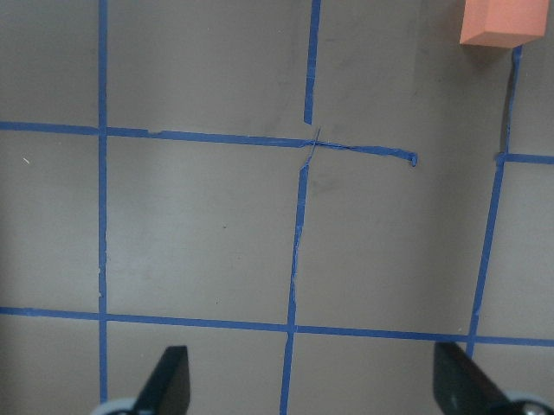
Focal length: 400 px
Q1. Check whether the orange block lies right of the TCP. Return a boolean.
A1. true

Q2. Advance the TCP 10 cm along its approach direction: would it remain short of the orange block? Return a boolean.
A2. true

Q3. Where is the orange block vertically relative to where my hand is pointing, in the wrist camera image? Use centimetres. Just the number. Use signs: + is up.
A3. 22.0

